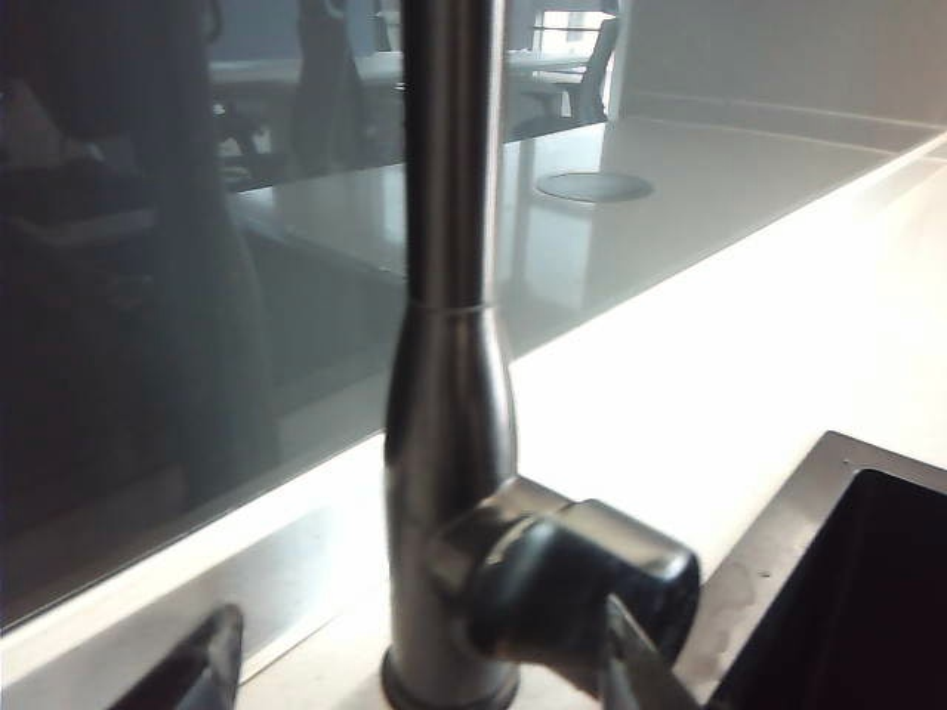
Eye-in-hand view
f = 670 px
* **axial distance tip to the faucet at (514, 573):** 4.8cm
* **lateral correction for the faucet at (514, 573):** right
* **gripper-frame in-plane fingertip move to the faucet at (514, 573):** 1.5cm to the right / 4.1cm down
